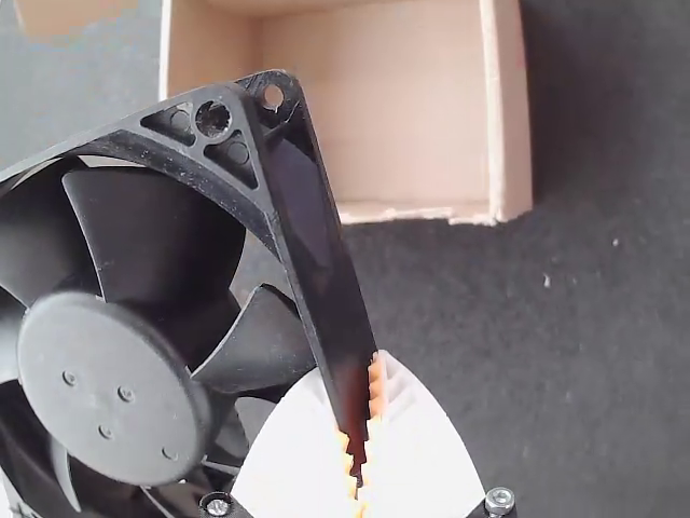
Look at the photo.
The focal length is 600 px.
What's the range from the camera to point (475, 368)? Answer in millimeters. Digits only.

329

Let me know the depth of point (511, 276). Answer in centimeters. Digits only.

31.3

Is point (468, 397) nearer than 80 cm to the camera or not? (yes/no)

yes

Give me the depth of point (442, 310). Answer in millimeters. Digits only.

333

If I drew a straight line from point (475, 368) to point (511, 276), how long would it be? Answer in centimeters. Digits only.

5.7

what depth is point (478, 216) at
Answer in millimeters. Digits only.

245

